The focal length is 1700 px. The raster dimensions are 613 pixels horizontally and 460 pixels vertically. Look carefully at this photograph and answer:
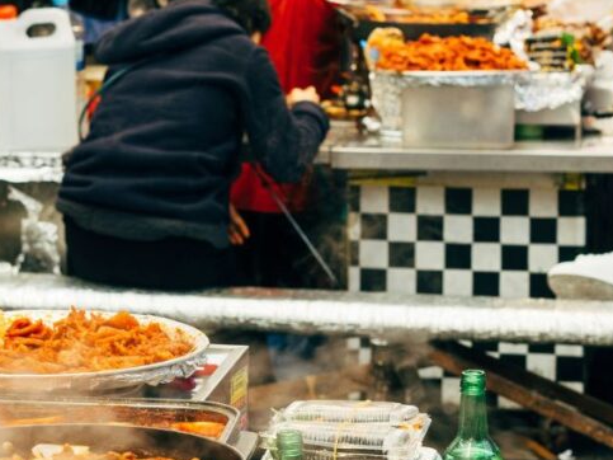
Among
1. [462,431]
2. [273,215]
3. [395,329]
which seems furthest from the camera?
[273,215]

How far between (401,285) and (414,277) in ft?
0.20

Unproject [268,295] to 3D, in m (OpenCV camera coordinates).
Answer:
(-0.14, 0.24, 6.24)

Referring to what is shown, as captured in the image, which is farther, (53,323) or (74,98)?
(74,98)

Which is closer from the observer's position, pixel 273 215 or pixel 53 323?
pixel 53 323

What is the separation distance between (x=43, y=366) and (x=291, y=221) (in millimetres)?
3696

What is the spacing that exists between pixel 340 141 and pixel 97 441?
400 cm

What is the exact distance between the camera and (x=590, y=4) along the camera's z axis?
7.73 metres

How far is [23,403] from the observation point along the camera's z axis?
3.11 m

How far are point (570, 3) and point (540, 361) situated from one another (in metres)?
1.74

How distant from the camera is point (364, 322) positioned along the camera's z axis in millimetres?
6143

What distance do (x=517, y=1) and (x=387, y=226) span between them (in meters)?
1.34

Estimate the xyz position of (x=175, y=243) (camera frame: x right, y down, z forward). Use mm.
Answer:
(-477, 49, 6189)

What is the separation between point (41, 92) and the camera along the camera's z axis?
6.64 meters

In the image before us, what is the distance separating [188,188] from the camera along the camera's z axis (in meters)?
6.01

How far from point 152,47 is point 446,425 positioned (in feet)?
6.73

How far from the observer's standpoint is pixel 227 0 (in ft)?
20.4

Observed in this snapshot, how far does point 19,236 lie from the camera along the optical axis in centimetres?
664

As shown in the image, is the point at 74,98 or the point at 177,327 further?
the point at 74,98

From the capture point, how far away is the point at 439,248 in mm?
6772

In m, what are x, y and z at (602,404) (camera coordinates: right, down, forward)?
(1.10, 0.65, 6.45)

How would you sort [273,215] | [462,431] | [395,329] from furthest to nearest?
[273,215]
[395,329]
[462,431]

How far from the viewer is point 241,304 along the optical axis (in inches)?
243
